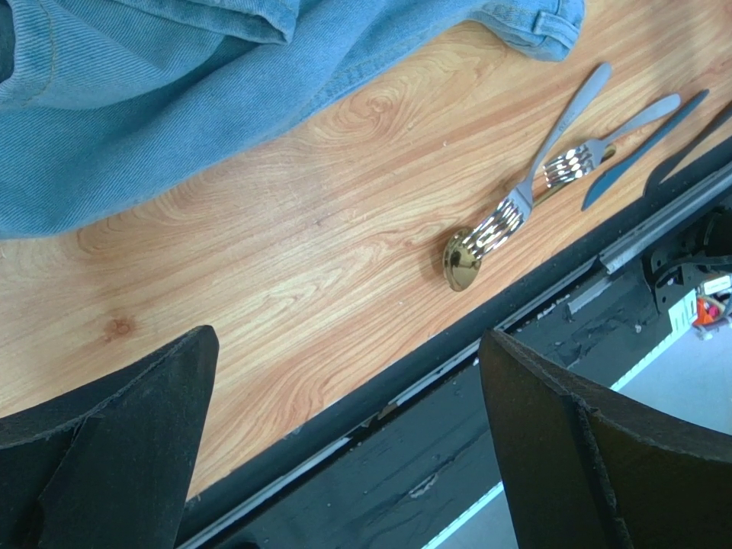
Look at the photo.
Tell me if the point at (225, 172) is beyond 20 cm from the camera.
Yes
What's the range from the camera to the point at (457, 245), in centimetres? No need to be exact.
Approximately 34 cm.
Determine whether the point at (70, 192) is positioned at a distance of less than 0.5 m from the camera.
Yes
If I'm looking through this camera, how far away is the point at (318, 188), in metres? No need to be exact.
Roughly 0.30 m from the viewpoint.
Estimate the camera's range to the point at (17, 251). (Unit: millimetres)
About 232 mm.
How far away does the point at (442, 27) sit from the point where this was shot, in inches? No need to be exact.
The point at (442, 27) sits about 12 in away.
